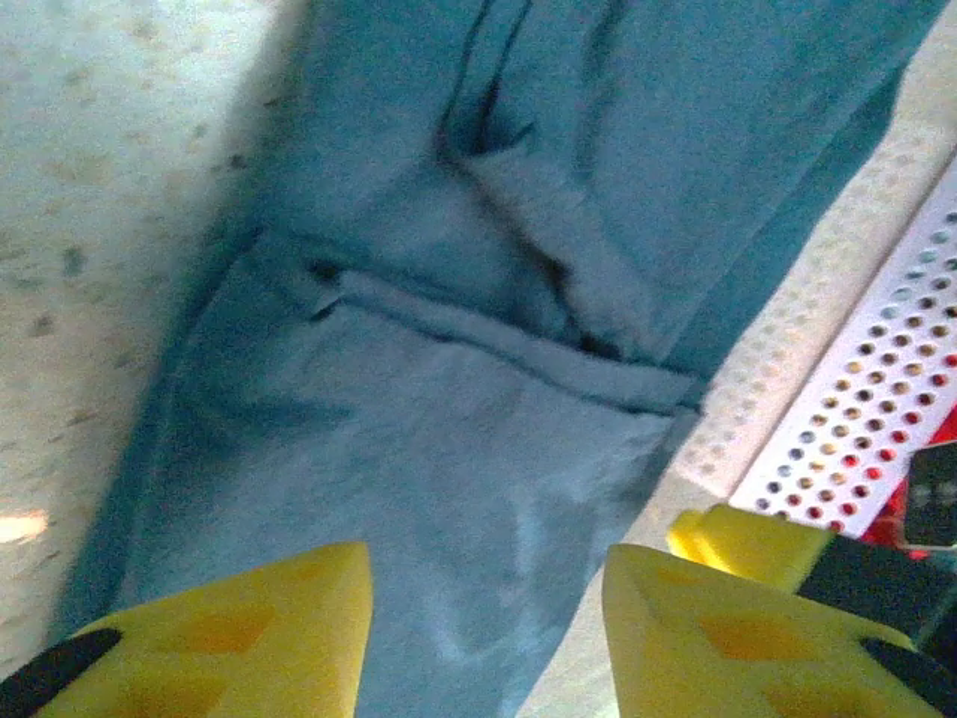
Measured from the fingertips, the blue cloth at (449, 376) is 0.063 m away.
